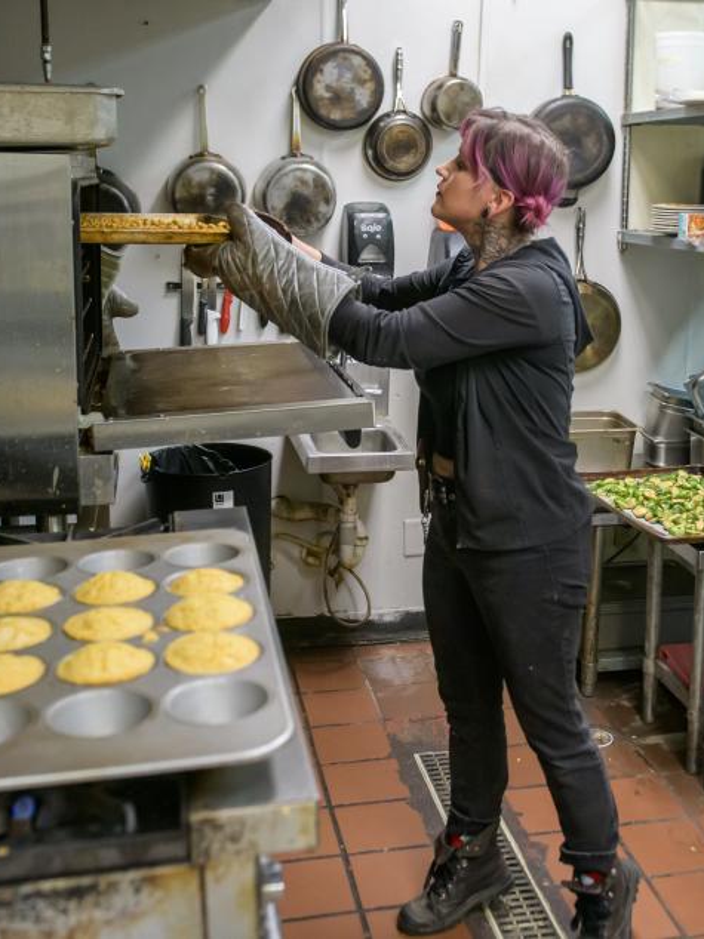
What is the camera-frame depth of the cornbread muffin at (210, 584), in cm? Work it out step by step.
Edges: (167, 584), (244, 580)
True size across the line of sight ≈ 11.7 cm
Size in pixels = √((244 − 167)² + (584 − 580)²) = 77 px
Focal length ≈ 1150 px
Distance = focal length × true size ÷ size in pixels = 1150 × 11.7 ÷ 77 = 174.7 cm
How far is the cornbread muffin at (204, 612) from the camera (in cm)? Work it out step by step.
Edges: (164, 614), (254, 610)
True size across the line of sight ≈ 12.8 cm
Size in pixels = √((254 − 164)² + (614 − 610)²) = 90 px
Distance = focal length × true size ÷ size in pixels = 1150 × 12.8 ÷ 90 = 163.6 cm
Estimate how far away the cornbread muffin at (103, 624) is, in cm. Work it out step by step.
Edges: (63, 625), (154, 622)
True size across the line of sight ≈ 12.8 cm
Size in pixels = √((154 − 63)² + (625 − 622)²) = 91 px
Distance = focal length × true size ÷ size in pixels = 1150 × 12.8 ÷ 91 = 161.8 cm
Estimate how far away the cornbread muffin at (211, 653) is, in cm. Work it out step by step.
Edges: (162, 655), (260, 651)
True size across the line of sight ≈ 13.0 cm
Size in pixels = √((260 − 162)² + (655 − 651)²) = 98 px
Distance = focal length × true size ÷ size in pixels = 1150 × 13.0 ÷ 98 = 152.6 cm
